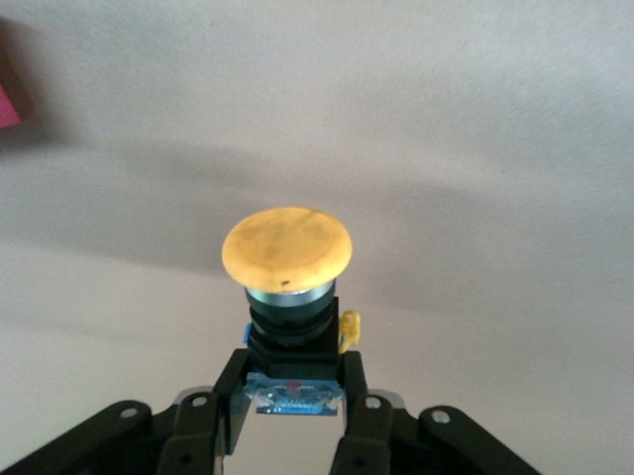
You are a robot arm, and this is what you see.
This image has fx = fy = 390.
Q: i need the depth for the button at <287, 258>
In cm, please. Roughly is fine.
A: 11cm
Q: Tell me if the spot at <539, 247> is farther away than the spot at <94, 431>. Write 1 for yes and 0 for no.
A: 1
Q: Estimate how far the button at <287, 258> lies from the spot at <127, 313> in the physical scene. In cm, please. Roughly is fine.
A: 20cm
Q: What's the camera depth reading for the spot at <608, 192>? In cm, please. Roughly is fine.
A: 21cm
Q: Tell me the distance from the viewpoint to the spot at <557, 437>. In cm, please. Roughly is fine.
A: 30cm
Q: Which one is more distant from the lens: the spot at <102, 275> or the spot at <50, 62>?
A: the spot at <102, 275>
